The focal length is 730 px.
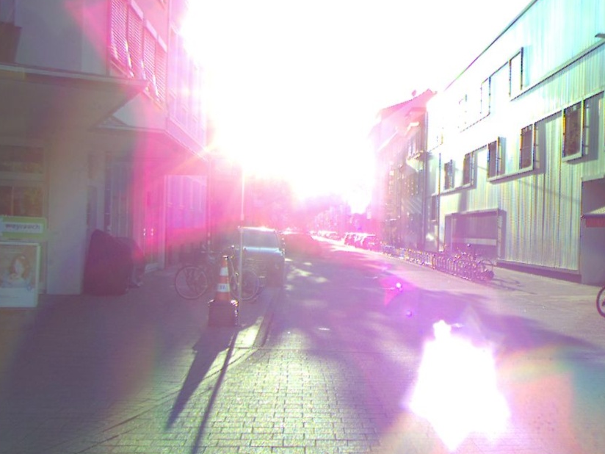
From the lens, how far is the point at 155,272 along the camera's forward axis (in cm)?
2188

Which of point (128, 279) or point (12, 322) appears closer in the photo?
point (12, 322)

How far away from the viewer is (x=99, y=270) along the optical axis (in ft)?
49.1

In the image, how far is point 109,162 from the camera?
17433mm

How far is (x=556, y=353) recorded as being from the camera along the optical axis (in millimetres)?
10122

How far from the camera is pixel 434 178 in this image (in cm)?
5507

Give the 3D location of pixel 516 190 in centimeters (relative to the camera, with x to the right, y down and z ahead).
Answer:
(1015, -165, 3377)

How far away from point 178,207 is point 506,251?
54.6ft

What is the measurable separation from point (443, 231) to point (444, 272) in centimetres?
2070

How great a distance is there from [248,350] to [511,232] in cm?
2727

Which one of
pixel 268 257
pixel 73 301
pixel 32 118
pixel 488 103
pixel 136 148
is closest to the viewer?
pixel 32 118

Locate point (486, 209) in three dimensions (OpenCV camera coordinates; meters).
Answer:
(10.32, -0.91, 39.99)

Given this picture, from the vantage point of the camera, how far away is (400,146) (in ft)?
248

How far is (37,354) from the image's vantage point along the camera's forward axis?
8.71 meters

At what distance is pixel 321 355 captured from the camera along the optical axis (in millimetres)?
9200

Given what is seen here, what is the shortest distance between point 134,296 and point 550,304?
9987 millimetres

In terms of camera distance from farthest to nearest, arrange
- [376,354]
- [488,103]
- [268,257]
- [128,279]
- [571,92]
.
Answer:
[488,103] > [571,92] > [268,257] > [128,279] > [376,354]

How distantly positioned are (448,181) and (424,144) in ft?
36.1

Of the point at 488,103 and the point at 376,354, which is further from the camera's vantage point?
the point at 488,103

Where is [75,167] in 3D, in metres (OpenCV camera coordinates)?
(-4.48, -1.15, 14.95)

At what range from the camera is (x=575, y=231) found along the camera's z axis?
1033 inches

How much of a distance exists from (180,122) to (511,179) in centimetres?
1655
